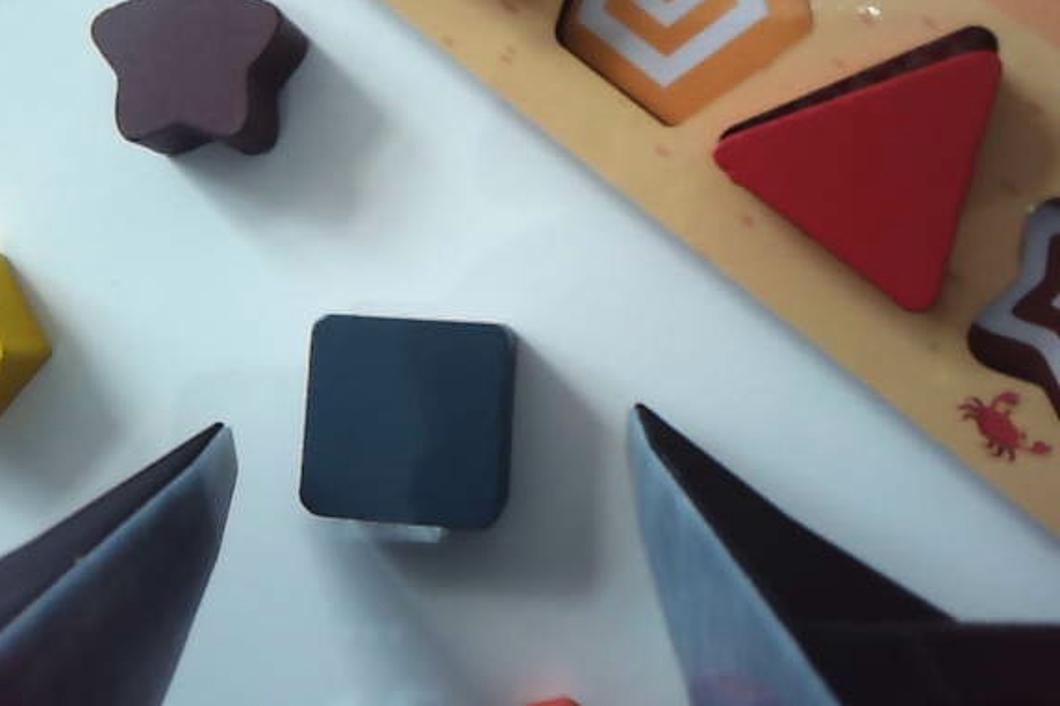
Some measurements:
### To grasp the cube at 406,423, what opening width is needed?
3.3 cm

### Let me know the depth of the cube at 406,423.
13.1 cm

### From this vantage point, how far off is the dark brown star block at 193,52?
14.1 cm

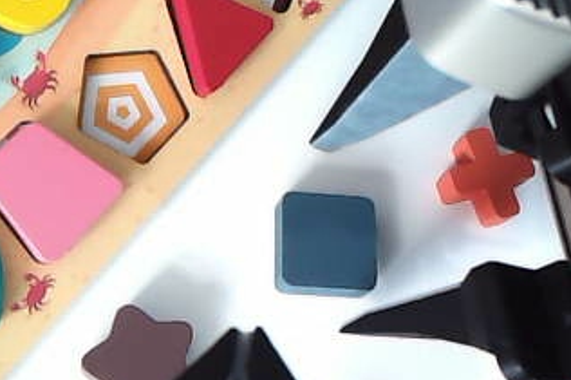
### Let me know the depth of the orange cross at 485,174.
28.8 cm

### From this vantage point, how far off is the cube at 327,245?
26.6 cm

